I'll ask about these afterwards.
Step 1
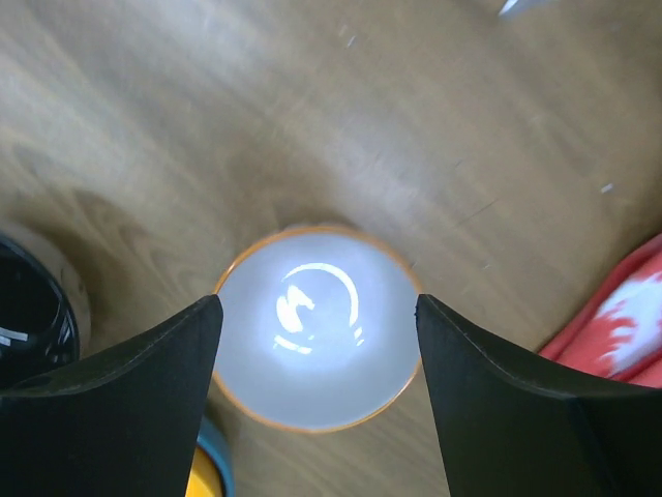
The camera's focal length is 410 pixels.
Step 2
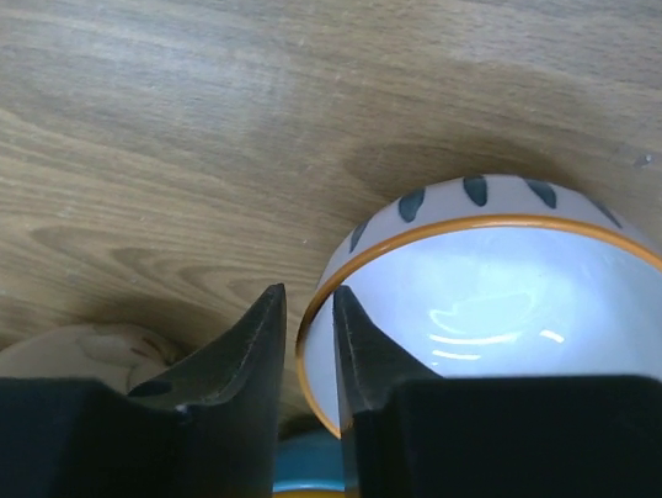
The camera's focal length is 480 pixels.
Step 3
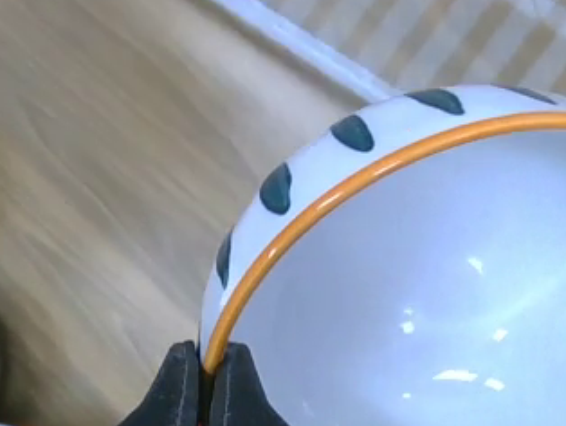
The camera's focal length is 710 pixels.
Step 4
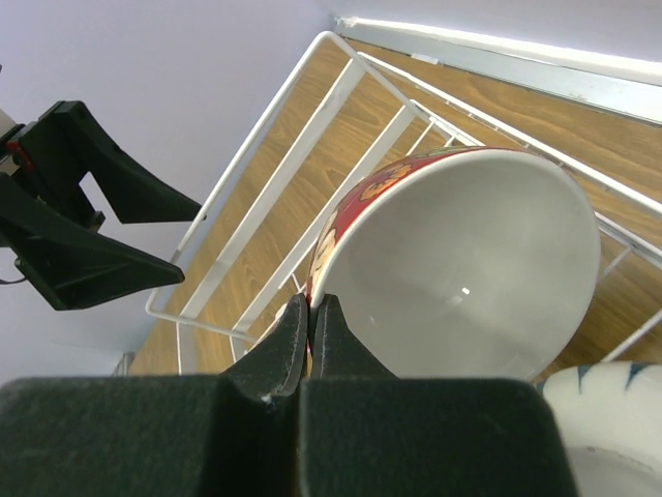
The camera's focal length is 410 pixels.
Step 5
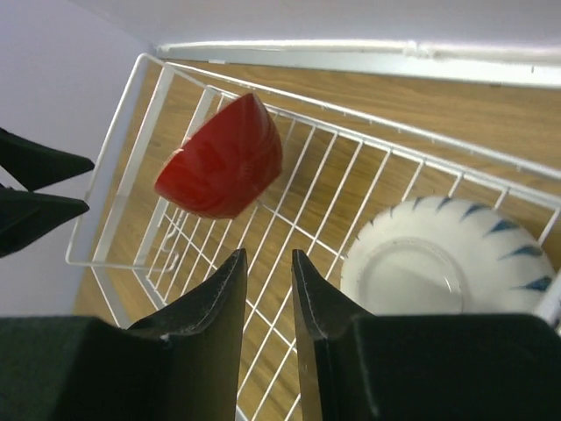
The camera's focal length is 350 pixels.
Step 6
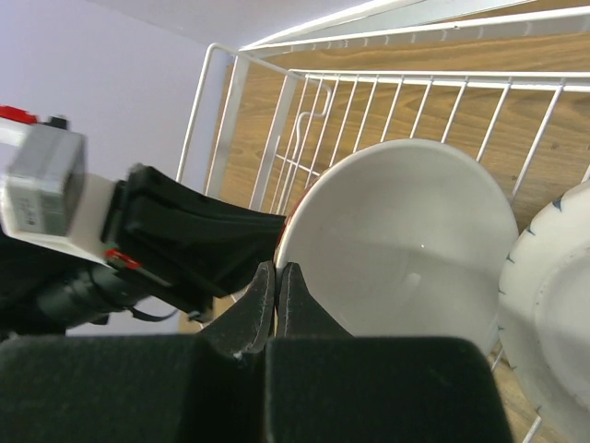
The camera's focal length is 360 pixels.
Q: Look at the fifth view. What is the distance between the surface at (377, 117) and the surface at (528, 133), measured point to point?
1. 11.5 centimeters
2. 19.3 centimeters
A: 1
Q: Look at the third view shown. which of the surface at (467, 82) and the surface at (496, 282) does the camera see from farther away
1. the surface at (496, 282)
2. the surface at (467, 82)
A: 2
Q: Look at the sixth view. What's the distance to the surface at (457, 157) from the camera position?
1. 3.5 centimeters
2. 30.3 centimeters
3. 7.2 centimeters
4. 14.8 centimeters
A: 4
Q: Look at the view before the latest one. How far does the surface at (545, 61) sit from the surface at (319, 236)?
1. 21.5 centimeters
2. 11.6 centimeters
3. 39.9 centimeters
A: 1
